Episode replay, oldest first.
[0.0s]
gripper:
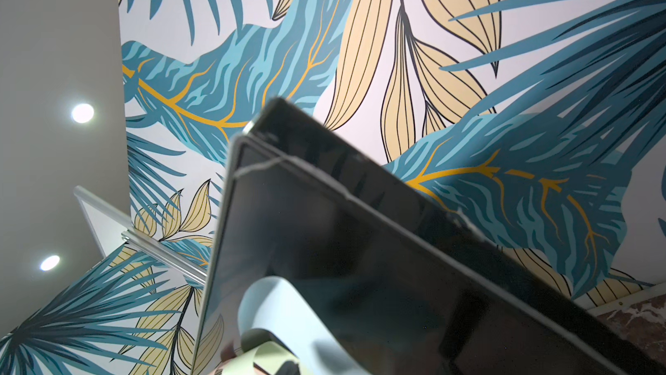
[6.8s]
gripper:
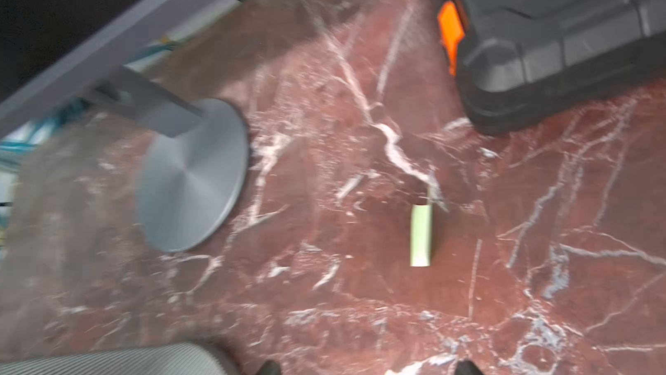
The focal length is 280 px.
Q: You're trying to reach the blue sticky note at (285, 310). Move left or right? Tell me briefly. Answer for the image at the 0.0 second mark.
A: Left, as far as I can tell.
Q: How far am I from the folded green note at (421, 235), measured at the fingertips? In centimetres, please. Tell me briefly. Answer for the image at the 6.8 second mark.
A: My estimate: 14.5 centimeters.
